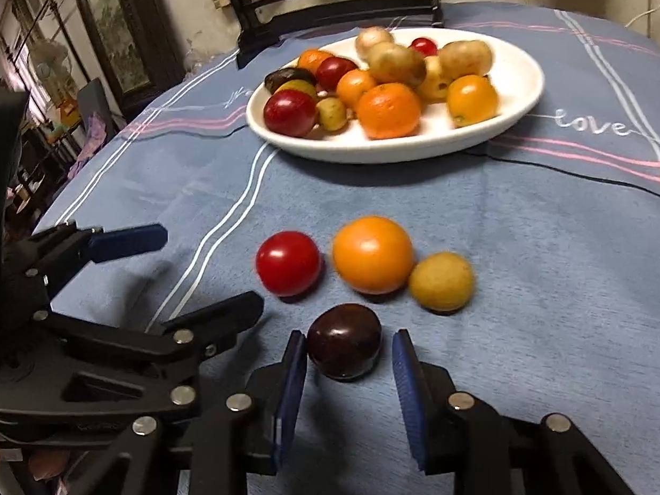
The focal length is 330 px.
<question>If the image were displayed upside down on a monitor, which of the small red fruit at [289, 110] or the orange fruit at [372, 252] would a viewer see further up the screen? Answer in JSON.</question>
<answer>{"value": "the orange fruit"}</answer>
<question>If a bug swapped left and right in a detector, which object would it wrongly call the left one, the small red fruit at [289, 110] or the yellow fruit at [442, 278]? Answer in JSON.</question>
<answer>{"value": "the yellow fruit"}</answer>
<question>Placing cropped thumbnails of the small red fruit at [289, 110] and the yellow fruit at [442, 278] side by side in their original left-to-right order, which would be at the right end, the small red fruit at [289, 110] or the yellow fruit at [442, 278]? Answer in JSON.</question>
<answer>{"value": "the yellow fruit"}</answer>
